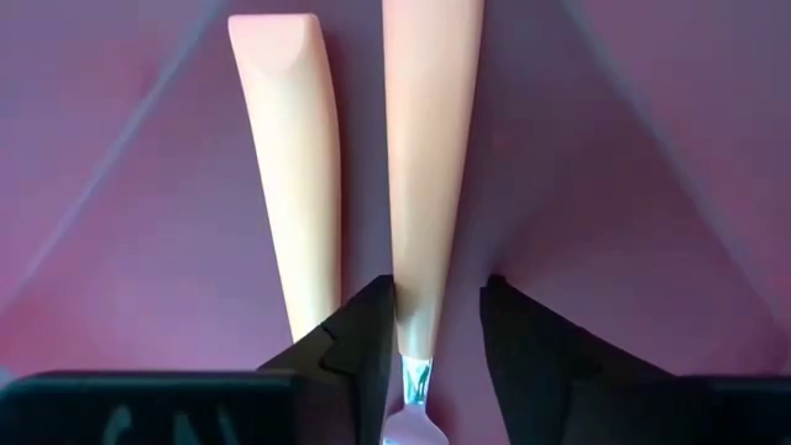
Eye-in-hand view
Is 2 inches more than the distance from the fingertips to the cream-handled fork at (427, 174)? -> yes
